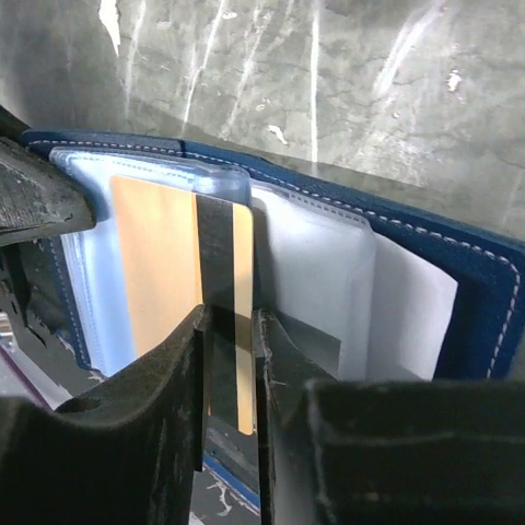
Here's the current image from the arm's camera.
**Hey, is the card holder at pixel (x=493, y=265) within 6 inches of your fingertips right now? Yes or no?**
yes

